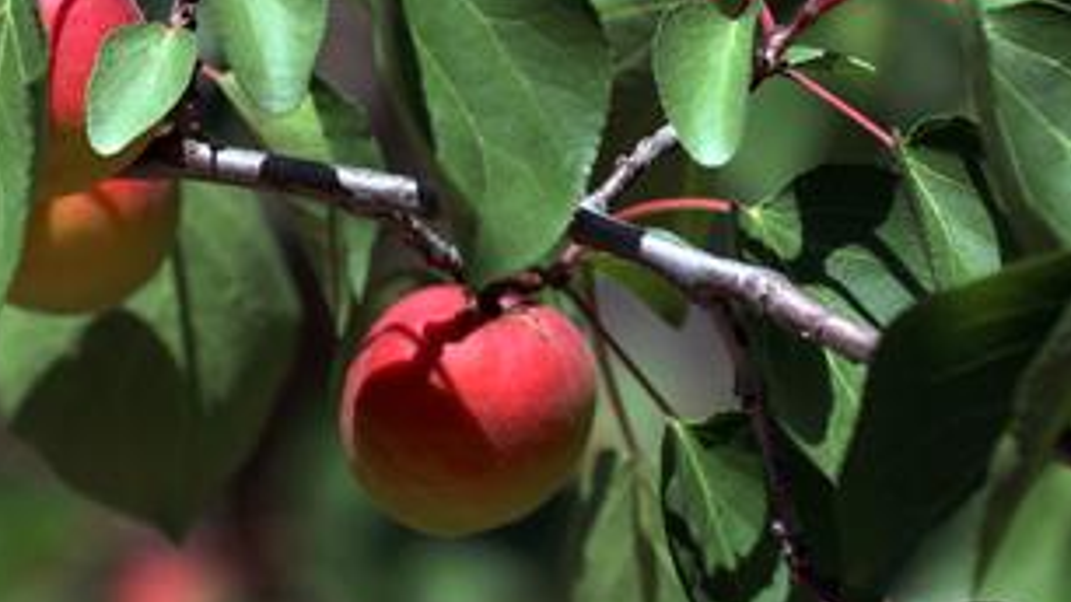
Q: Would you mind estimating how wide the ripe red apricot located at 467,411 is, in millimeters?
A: 41 mm.
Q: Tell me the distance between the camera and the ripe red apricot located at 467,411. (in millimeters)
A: 695 mm.
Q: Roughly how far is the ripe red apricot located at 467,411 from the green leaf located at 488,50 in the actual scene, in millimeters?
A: 70 mm.
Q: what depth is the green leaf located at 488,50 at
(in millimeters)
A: 652 mm.
